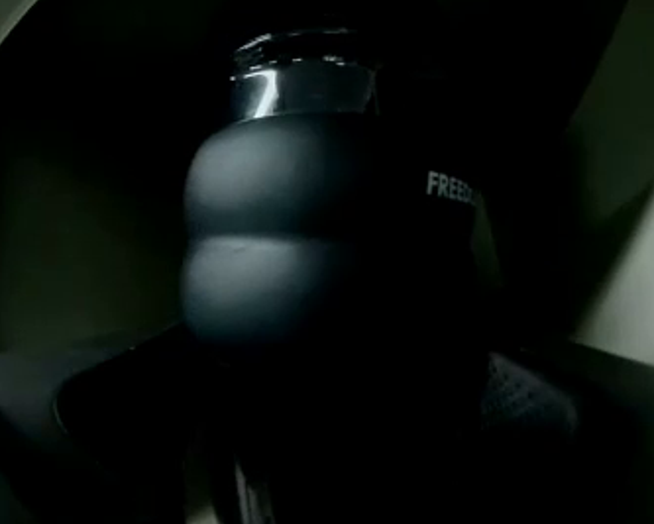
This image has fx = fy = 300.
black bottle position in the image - 325,260
